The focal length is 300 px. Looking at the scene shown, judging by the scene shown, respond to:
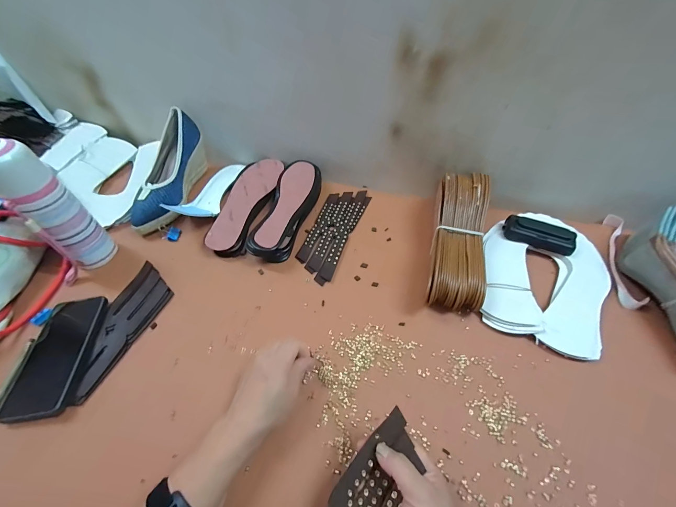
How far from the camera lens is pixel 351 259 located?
507mm

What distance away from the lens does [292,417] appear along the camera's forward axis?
0.364 m

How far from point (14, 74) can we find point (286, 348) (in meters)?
0.805

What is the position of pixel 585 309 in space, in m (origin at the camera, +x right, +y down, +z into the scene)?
(0.357, 0.081, 0.429)

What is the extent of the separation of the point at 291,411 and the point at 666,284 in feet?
1.769

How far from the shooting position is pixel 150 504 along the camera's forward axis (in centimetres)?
28.1

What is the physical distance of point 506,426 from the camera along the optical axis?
0.354m

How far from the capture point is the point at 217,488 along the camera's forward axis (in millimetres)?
282

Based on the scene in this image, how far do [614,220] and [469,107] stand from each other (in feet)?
1.126

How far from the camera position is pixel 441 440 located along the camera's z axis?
13.66 inches

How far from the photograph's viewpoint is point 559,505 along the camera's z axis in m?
0.309

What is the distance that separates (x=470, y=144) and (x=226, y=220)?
449mm

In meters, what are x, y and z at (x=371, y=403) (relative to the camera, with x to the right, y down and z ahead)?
(0.042, 0.188, 0.374)

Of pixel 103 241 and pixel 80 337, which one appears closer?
pixel 80 337

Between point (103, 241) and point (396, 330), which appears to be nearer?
point (396, 330)

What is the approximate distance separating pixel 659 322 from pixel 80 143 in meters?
1.088

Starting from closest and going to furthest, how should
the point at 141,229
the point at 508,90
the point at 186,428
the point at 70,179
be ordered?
the point at 186,428, the point at 508,90, the point at 141,229, the point at 70,179

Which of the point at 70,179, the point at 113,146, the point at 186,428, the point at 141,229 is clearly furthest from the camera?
the point at 113,146

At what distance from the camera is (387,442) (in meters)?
0.293

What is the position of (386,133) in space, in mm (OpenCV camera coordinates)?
(87, -213, 530)

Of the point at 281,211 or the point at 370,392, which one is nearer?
the point at 370,392

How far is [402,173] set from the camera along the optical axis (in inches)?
22.78

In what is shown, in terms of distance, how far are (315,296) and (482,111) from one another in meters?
0.399
